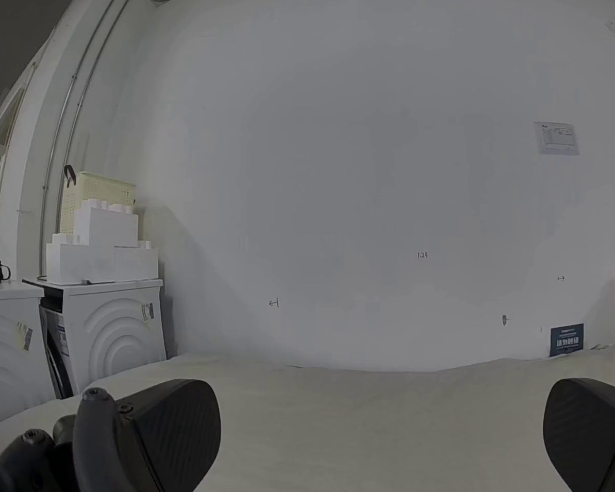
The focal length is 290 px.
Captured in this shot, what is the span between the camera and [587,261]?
83.4 centimetres

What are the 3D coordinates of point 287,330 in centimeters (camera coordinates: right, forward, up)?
(-9.5, 125.6, -36.6)

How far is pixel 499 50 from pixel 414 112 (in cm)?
59.8

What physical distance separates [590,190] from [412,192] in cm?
84.2

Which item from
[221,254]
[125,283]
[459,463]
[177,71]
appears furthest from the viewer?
[177,71]

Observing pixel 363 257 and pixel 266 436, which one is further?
pixel 363 257

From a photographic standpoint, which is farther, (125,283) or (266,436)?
(125,283)

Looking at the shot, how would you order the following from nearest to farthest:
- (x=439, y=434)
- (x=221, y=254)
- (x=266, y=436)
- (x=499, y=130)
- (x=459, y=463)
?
(x=459, y=463) < (x=439, y=434) < (x=266, y=436) < (x=499, y=130) < (x=221, y=254)

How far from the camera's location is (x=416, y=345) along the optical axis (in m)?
1.070

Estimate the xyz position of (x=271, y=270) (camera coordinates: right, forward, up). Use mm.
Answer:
(-161, 1295, -108)

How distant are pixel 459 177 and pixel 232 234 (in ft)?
3.428

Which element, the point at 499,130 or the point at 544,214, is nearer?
the point at 544,214

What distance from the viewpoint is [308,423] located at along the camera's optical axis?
690 millimetres

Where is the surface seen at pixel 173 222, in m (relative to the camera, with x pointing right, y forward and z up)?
(-0.731, 1.509, 0.120)

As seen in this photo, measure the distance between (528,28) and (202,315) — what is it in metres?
2.265

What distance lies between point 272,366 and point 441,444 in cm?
77.6

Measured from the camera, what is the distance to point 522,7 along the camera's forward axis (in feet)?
3.069

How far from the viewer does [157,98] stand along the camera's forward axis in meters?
1.657

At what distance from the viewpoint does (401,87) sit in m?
1.146

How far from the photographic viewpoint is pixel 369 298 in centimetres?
114.6

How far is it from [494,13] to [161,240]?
2200 millimetres

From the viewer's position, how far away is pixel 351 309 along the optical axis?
1.168 meters

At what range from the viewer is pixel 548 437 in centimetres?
5.8
